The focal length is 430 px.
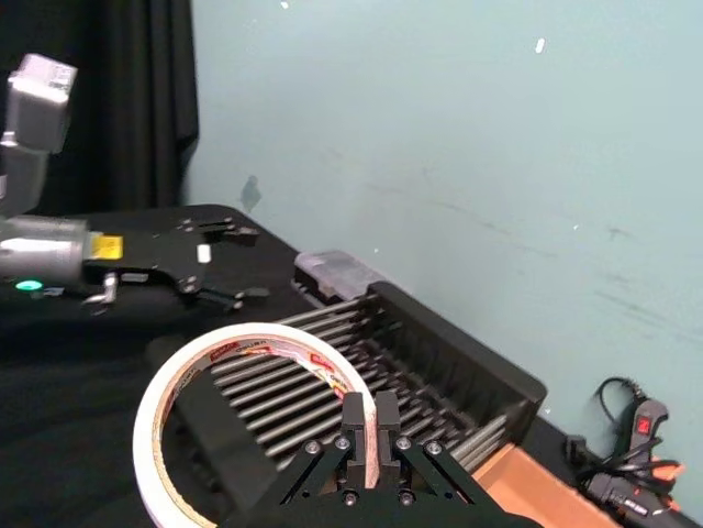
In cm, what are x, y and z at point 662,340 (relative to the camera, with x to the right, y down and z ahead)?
(27.4, 6.2, 38.1)

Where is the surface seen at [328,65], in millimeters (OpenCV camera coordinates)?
(-38, -307, 644)

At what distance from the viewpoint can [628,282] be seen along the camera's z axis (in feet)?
1.290

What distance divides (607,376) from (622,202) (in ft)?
0.555

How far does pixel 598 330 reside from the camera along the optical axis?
421mm

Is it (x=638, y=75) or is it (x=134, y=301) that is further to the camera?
(x=134, y=301)

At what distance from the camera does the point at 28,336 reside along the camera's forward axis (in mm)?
446

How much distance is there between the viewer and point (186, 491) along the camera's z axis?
0.328 meters

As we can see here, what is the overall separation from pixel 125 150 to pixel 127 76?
0.512 ft

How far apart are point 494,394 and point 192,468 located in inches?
10.51

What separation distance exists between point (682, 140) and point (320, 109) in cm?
48.1

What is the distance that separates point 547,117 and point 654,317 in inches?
8.35

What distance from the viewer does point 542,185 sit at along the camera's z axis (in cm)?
43.9

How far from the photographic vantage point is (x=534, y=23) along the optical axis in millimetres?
419

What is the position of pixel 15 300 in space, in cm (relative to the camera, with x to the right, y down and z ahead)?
(-39.0, 3.5, 49.4)

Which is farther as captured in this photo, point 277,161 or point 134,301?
point 277,161

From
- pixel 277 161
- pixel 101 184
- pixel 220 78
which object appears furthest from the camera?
pixel 101 184

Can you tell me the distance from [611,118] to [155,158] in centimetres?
94.8

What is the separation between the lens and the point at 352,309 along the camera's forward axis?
487 mm

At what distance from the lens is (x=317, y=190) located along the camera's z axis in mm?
715

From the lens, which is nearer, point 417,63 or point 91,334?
point 91,334

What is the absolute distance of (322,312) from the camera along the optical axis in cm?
45.0

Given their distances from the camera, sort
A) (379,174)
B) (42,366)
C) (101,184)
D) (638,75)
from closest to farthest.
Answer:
(638,75) < (42,366) < (379,174) < (101,184)
